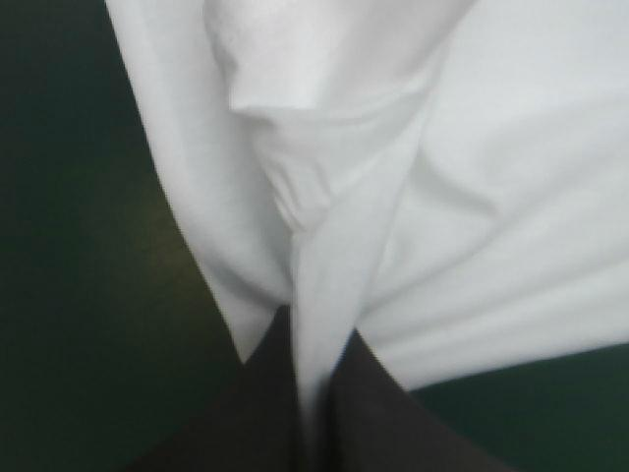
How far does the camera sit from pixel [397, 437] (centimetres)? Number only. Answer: 6.6
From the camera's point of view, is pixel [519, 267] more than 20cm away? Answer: no
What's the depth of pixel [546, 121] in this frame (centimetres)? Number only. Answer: 16.9
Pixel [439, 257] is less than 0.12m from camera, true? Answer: no
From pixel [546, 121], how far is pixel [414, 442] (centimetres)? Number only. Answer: 13.9
